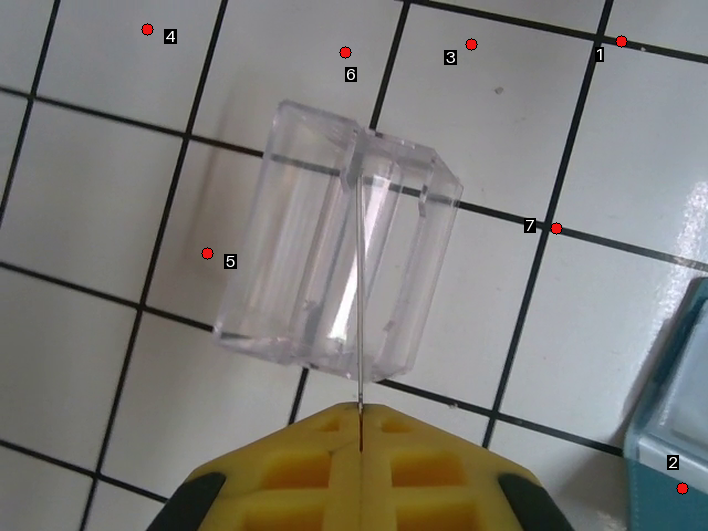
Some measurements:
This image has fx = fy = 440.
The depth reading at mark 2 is 20.1 cm.
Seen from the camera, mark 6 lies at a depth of 23.6 cm.
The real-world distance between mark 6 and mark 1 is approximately 14.1 cm.
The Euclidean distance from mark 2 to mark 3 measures 23.9 cm.
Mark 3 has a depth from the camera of 22.8 cm.
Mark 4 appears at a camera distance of 24.8 cm.
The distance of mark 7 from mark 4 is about 25.2 cm.
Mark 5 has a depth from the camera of 24.2 cm.
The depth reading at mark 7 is 22.2 cm.
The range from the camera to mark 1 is 22.0 cm.
